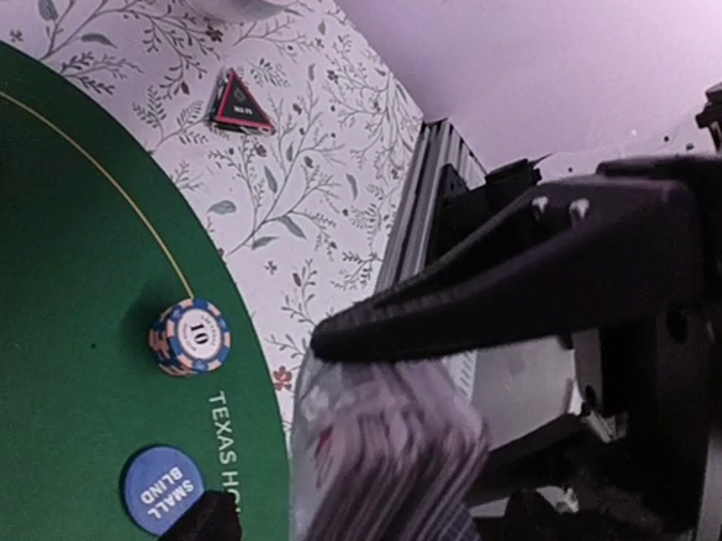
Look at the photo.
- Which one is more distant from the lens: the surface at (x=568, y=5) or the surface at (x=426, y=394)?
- The surface at (x=568, y=5) is further.
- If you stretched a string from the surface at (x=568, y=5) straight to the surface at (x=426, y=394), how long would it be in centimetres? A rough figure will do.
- roughly 69 cm
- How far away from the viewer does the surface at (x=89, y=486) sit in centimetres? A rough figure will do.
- It's about 20 cm away.
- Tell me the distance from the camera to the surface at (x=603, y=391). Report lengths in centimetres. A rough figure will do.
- About 13 cm.
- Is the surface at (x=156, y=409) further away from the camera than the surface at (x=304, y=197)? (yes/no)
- no
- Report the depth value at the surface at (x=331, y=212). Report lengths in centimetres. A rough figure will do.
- 43 cm, roughly.
